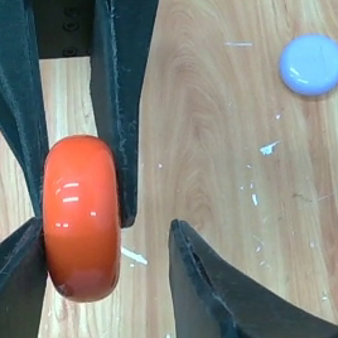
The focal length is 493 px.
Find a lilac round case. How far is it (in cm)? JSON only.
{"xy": [310, 63], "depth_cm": 38.3}
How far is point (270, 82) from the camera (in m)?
0.403
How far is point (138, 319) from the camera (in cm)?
37.3
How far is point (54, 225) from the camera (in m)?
0.130
